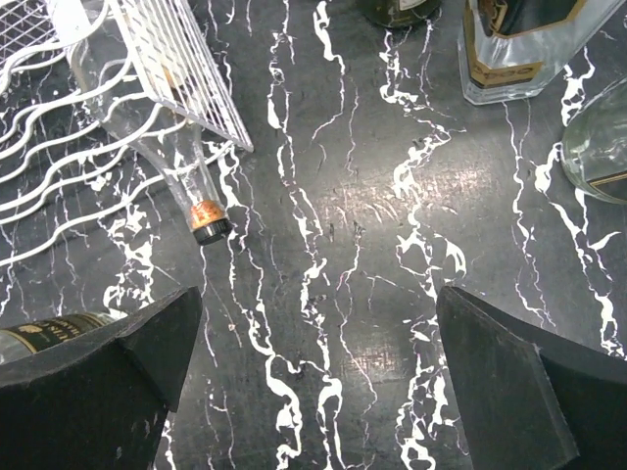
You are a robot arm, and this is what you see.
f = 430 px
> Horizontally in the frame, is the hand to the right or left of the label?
right
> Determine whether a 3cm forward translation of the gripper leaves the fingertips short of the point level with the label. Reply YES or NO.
YES
